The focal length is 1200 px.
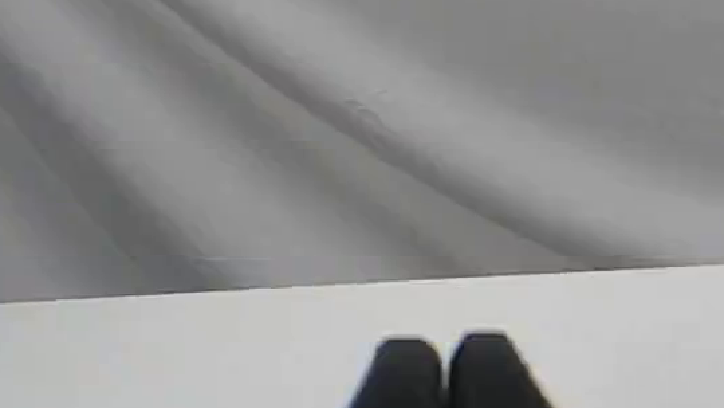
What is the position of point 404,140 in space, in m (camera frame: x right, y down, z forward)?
(0.044, -0.067, 1.260)

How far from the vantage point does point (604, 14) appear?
117.2cm

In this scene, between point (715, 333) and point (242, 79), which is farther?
point (242, 79)

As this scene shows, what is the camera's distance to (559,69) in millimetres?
1207

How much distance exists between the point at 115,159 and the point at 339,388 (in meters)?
0.712

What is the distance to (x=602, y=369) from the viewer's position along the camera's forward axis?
24.08 inches

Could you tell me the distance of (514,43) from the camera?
119.7 cm

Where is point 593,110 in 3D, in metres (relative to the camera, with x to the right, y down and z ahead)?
(0.238, -0.096, 1.227)

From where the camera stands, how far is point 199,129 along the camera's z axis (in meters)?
1.263

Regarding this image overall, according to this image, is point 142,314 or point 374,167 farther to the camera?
point 374,167

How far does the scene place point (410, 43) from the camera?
1206 mm

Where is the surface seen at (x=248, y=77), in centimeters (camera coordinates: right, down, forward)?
(-11.6, -13.0, 123.7)

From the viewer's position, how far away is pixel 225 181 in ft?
4.221

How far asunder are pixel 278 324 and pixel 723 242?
0.742 m

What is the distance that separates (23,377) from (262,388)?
0.442 ft

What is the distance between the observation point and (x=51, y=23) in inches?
47.72

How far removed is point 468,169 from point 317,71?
192 millimetres

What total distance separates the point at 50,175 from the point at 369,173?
1.088 feet

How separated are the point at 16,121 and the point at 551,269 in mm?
586

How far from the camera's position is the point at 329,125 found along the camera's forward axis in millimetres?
1257

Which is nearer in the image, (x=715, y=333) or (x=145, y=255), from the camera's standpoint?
(x=715, y=333)
